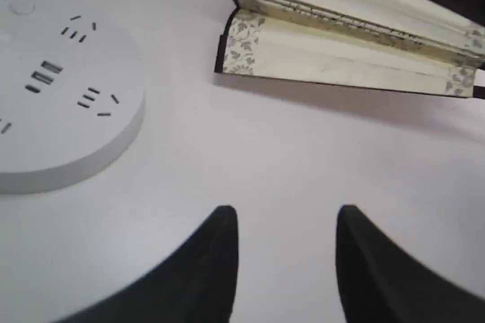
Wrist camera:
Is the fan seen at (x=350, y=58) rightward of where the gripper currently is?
Yes

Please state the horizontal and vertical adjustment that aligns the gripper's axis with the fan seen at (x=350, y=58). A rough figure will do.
5 centimetres right; 2 centimetres up

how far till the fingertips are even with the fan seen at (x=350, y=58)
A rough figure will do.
Approx. 19 centimetres

